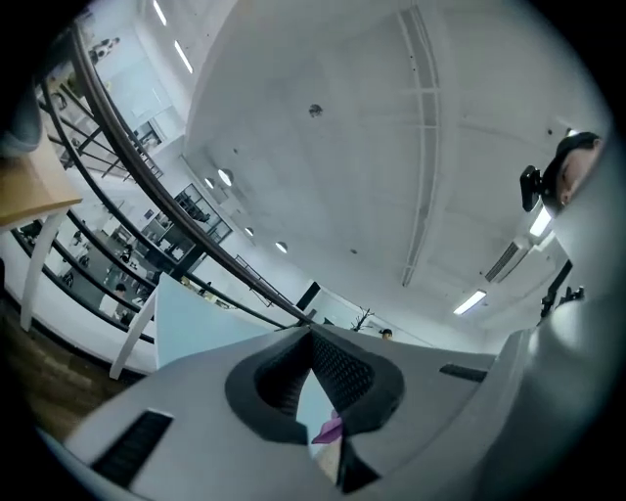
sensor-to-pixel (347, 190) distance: 10 feet
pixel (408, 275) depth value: 12 feet
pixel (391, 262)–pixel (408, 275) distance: 2 feet
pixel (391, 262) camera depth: 13 feet
